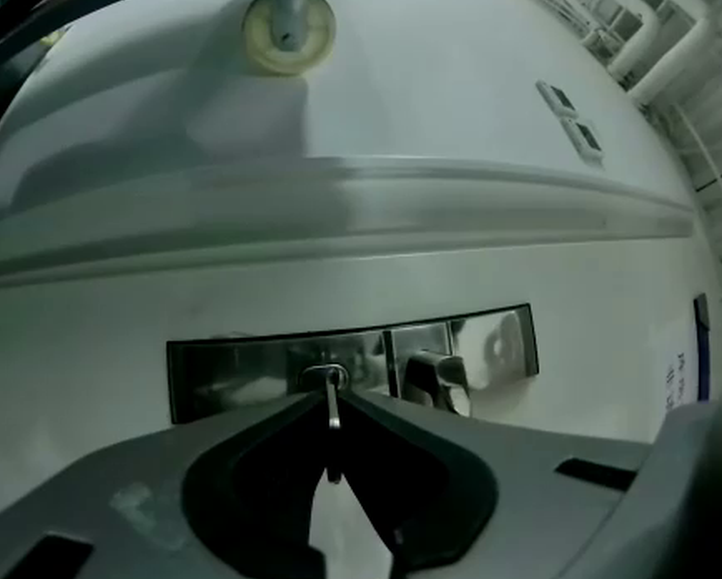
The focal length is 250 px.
The distance between the lens and pixel (348, 285) is 202 millimetres.
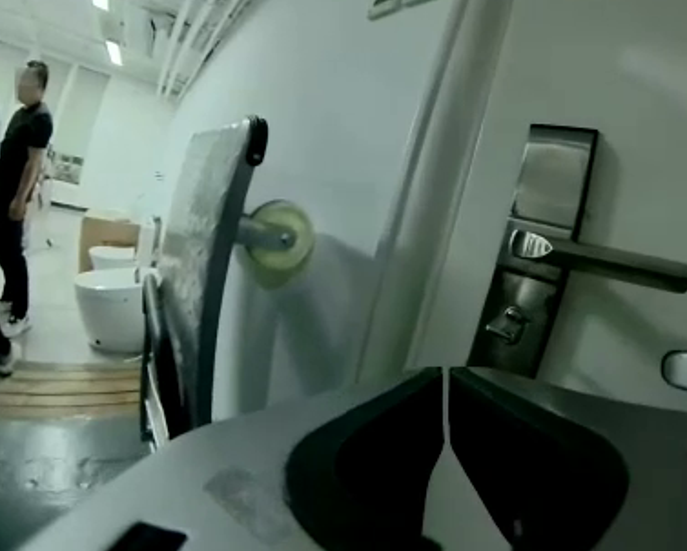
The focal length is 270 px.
The distance between the lens and pixel (658, 177) is 119 millimetres.
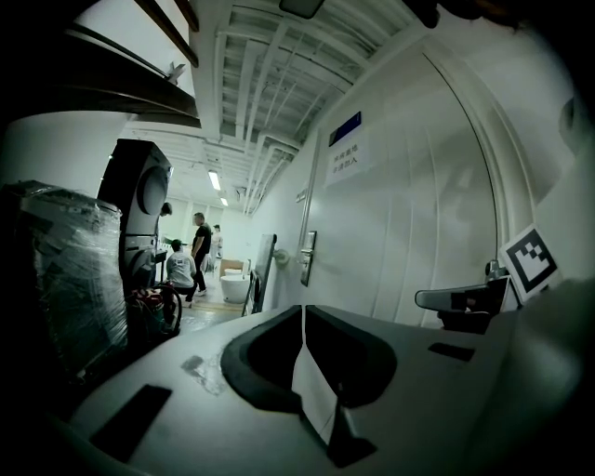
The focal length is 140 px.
The distance between the lens and pixel (205, 299) is 2058 millimetres.
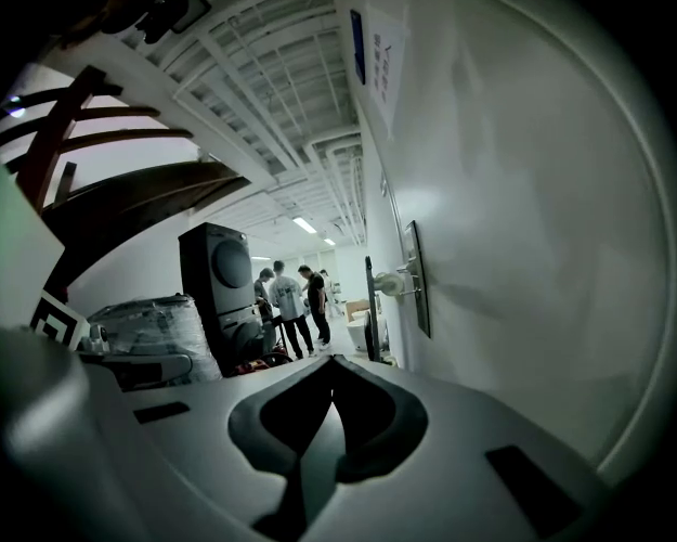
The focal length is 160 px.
The distance between the lens and pixel (474, 207) is 173 millimetres.
